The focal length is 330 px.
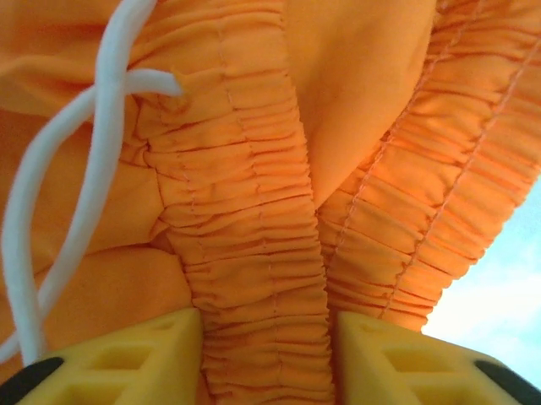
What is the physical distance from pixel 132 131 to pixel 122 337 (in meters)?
0.049

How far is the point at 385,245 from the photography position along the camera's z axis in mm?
90

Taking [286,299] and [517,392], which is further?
[286,299]

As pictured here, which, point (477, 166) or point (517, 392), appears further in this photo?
point (477, 166)

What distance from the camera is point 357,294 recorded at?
90 millimetres

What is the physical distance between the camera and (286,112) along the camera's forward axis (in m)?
0.079

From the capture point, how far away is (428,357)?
0.068m

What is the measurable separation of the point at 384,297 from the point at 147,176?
2.71 inches

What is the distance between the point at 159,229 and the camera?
87 millimetres

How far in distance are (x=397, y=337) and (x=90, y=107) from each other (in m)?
0.086

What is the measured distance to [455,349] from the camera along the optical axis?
6.8 centimetres

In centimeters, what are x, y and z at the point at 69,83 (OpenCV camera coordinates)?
(-4.7, -2.9, 7.9)

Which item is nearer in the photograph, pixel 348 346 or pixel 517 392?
pixel 517 392

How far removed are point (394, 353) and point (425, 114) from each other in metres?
0.065

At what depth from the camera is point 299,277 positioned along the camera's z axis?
3.36 inches

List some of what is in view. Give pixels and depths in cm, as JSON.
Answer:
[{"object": "gathered waistband", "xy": [254, 253], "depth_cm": 8.4}, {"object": "white drawstring", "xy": [93, 169], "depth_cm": 7.5}]

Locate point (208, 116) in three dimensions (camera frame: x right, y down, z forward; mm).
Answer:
(-13, -21, 78)

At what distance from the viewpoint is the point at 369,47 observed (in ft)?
0.279
